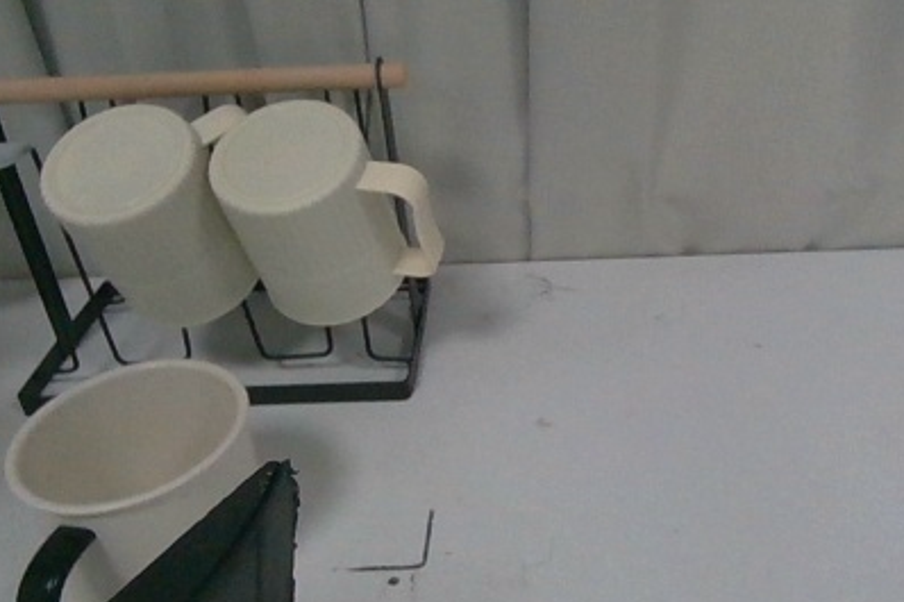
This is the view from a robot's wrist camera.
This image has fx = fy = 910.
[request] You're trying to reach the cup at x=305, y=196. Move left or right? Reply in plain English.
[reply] The lateral correction needed for the cup at x=305, y=196 is to the left.
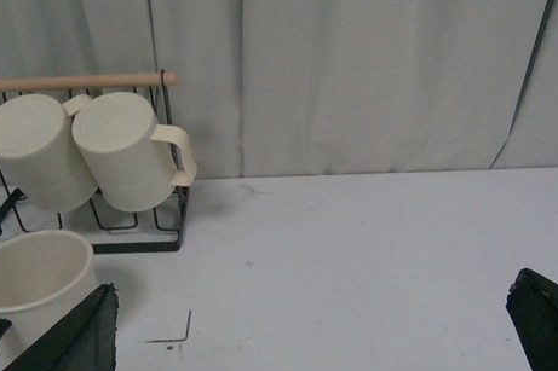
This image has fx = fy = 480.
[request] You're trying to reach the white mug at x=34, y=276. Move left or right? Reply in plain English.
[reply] The lateral correction needed for the white mug at x=34, y=276 is to the left.
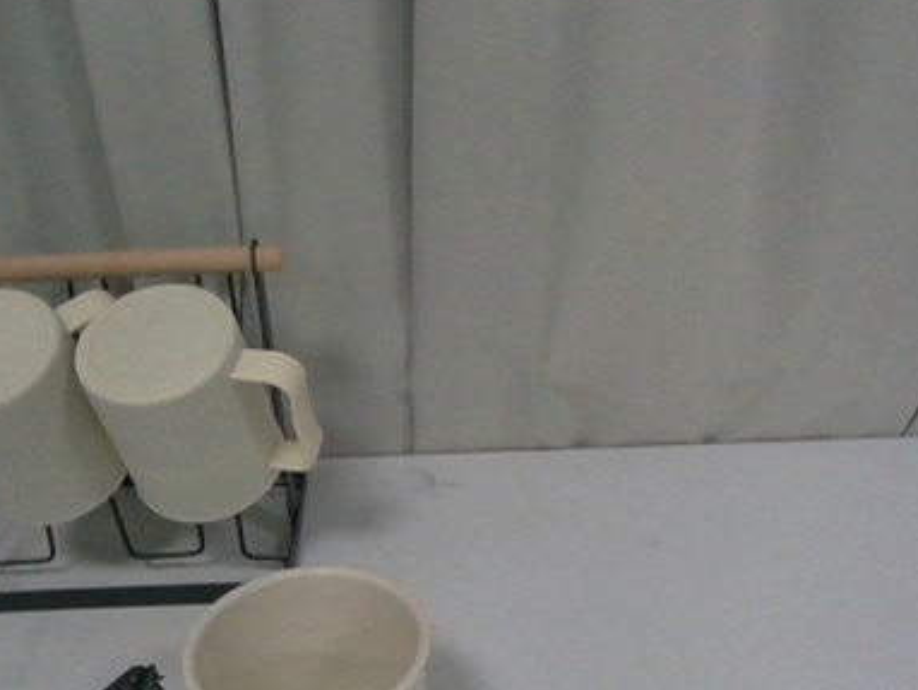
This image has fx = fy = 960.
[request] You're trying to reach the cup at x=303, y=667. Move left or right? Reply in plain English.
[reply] The lateral correction needed for the cup at x=303, y=667 is to the left.
